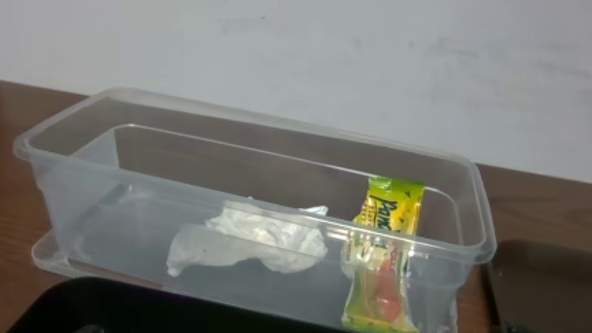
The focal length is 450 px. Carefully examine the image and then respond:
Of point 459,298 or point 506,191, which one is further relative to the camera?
point 506,191

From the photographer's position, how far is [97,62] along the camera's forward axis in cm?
63.1

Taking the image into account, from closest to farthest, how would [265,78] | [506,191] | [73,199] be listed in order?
1. [73,199]
2. [506,191]
3. [265,78]

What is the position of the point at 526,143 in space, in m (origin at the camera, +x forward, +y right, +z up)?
(0.581, 0.302, 0.030)

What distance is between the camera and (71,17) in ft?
1.997

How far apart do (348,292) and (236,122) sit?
18.0cm

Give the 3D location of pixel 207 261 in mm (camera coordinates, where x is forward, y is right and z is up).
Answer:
(301, -60, -65)

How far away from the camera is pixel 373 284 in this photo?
27.6 cm

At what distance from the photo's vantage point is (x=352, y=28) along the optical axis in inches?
21.86

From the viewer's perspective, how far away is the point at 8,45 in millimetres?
642

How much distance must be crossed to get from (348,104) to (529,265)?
0.973ft

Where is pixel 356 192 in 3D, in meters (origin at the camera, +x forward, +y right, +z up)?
(0.384, 0.052, -0.023)

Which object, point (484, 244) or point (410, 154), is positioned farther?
point (410, 154)

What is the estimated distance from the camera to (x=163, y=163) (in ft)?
1.376

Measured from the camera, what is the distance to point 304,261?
0.279 meters

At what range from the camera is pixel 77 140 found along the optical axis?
1.155 feet

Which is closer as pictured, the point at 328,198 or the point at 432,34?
the point at 328,198

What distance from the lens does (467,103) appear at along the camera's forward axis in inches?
22.50

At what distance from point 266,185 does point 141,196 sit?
142 mm

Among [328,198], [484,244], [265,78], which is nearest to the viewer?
[484,244]

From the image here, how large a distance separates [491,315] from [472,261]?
0.131 m

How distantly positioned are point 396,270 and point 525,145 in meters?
0.408

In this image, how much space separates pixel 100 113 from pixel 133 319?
183 millimetres
